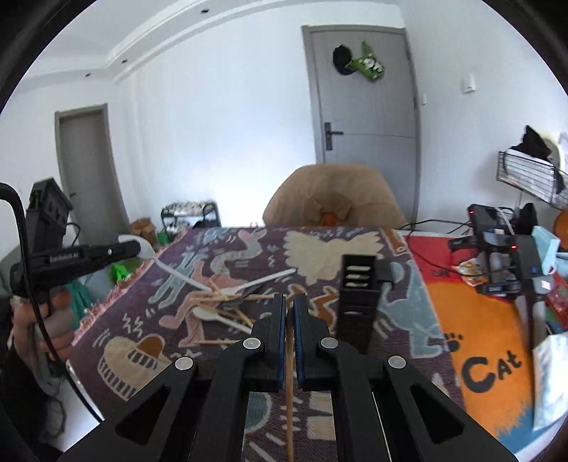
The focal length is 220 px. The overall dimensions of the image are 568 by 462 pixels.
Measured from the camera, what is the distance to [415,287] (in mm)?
354

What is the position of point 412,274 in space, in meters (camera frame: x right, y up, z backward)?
(0.252, -0.061, -0.388)

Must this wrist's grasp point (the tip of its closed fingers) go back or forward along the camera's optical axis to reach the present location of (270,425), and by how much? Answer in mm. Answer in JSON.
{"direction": "forward", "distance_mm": 53}

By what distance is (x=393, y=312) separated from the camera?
1.044ft

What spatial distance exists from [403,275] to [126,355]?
0.543 metres

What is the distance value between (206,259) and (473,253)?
2.328 ft

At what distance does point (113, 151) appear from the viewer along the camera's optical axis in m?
2.042

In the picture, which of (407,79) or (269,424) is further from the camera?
(407,79)

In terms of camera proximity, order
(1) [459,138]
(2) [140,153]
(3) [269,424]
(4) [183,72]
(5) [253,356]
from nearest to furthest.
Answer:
(5) [253,356], (3) [269,424], (1) [459,138], (4) [183,72], (2) [140,153]

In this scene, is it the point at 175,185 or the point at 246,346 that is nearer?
the point at 246,346

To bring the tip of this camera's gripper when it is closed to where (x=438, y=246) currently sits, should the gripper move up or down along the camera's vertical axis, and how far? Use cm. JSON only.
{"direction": "up", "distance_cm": 3.2}

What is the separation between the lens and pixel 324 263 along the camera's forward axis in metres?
0.474

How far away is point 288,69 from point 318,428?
1991 mm

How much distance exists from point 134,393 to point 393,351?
0.378m

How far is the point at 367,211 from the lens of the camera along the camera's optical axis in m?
0.698

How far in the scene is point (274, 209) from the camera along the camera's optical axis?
874 mm

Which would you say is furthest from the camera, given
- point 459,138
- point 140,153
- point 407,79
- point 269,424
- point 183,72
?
point 140,153

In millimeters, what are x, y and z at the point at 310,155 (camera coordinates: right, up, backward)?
(186, 724, -1679)

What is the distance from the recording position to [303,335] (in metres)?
0.079

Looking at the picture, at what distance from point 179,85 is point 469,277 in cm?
250.2

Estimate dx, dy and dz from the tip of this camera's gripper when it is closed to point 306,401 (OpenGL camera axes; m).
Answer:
(0.021, -0.147, -0.080)

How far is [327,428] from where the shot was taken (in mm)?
173

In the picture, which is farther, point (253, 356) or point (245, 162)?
point (245, 162)

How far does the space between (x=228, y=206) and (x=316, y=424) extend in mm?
2079

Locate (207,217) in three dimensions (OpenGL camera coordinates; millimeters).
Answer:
(-766, 262, -1986)

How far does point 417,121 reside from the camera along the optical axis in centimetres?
131.3

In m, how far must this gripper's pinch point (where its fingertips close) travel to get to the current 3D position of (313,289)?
0.280
